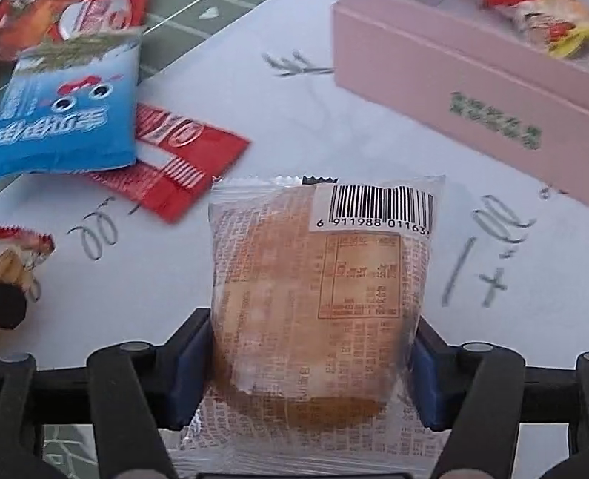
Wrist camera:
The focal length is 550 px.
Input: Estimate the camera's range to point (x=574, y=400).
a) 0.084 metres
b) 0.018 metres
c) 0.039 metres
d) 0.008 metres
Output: a
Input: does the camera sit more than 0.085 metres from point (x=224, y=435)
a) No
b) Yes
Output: b
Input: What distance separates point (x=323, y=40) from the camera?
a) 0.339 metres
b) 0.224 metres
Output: a
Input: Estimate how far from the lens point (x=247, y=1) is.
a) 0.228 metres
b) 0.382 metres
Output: b
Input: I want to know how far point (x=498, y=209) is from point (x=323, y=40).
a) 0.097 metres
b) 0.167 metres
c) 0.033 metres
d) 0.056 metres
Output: b
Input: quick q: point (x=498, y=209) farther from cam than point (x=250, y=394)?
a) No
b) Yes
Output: b
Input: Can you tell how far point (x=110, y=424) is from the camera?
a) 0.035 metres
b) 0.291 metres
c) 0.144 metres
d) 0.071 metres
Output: d
